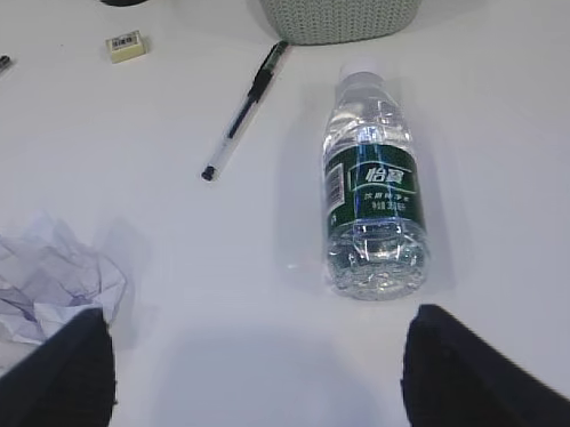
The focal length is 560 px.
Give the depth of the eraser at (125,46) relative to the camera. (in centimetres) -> roughly 49.8 cm
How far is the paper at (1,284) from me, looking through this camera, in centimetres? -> roughly 31.8 cm
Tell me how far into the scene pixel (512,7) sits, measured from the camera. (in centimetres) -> roughly 48.5 cm
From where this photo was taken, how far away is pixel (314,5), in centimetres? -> roughly 44.5 cm
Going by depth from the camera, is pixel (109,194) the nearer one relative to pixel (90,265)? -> no
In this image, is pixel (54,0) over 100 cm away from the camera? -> no
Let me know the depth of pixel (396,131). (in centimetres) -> roughly 36.3 cm
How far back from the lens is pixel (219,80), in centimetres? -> roughly 47.9 cm
